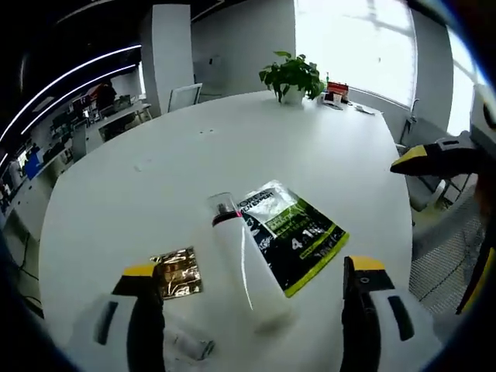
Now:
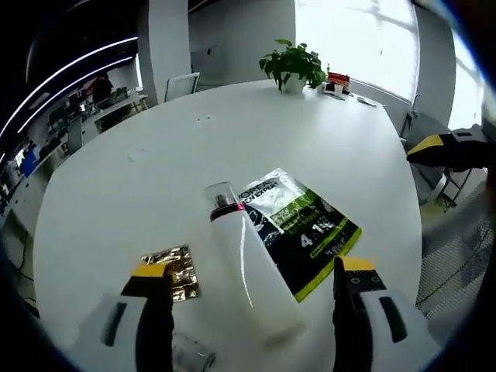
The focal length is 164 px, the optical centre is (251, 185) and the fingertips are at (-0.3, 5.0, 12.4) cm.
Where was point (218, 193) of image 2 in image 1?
[220, 202]
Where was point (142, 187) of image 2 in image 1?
[149, 195]
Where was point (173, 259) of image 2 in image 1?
[179, 259]
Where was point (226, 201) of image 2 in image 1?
[226, 209]
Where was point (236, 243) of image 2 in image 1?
[235, 246]
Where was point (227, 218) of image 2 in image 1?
[227, 224]
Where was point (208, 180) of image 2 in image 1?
[209, 191]
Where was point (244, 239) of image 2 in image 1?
[241, 241]
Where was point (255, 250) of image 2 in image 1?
[250, 251]
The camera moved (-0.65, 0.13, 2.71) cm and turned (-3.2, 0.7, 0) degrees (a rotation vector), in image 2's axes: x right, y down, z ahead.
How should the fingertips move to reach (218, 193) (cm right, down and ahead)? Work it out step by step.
Match in image 1: (220, 202)
Lens distortion: small
Corrected for the turn = (220, 202) rotated by (3.2, -0.7, 0) degrees = (218, 193)
Parallax in x = 218 - 218 = 0 px, too small to triangulate
Estimated depth ≈ 18.1 cm
Right of the camera = (x - centre x) · depth / focal length = (218 - 251) · 18.1 / 164 = -3.6 cm
Down from the camera = (y - centre y) · depth / focal length = (193 - 185) · 18.1 / 164 = 0.9 cm
Offset = (right, down, depth) - fingertips = (-3.6, 0.9, 18.1) - (-0.3, 5.0, 12.4) = (-3.3, -4.1, 5.7) cm
Would closing now pinch that exact spot? no
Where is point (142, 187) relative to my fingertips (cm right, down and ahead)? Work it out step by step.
Match in image 1: (149, 195)
Lens distortion: too large to triangulate
Estimated depth ≈ 23.9 cm
Right of the camera ≈ -18.8 cm
Down from the camera ≈ 0.3 cm
Offset = (right, down, depth) - fingertips = (-18.8, 0.3, 23.9) - (-0.3, 5.0, 12.4) = (-18.5, -4.7, 11.5) cm
Would closing now pinch that exact spot? no
